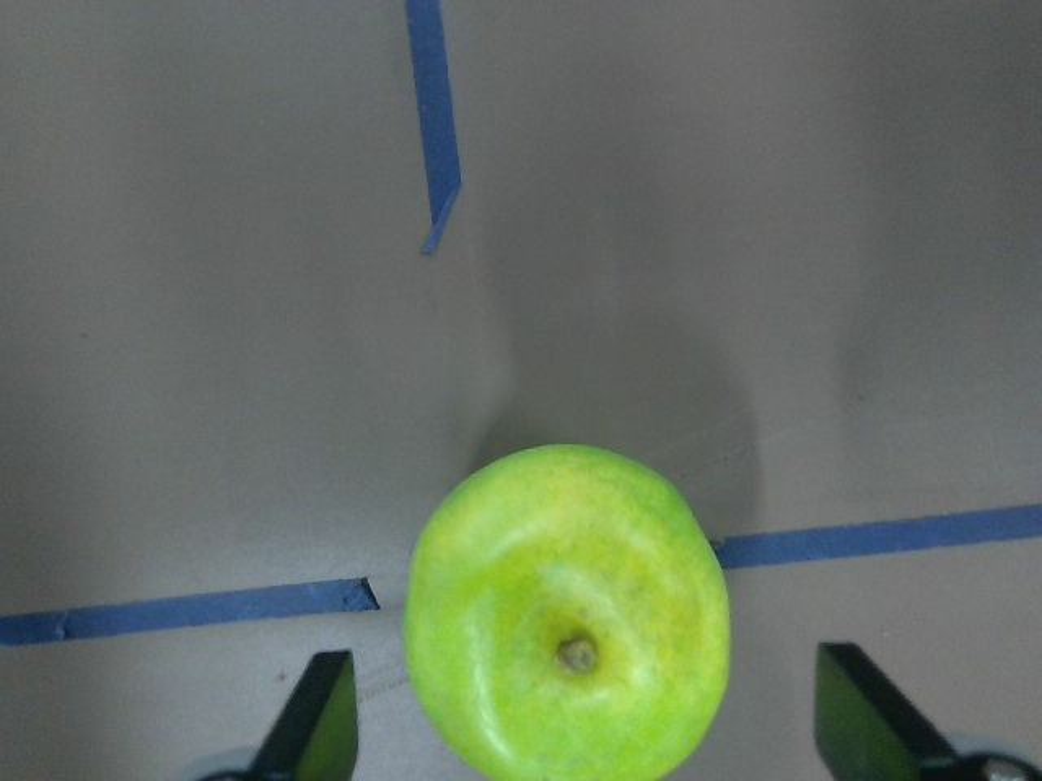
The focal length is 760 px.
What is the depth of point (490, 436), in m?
0.227
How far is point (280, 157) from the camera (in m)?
0.220
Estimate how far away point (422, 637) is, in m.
0.181
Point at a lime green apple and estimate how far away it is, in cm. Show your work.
Position in the image: (570, 627)
Opposite edges: (406, 612), (728, 612)
Apparent span = 728 - 406 = 322 px
Actual span ≈ 7.9 cm
Depth = focal length · actual span / apparent span = 760 · 7.9 / 322 = 18.6 cm
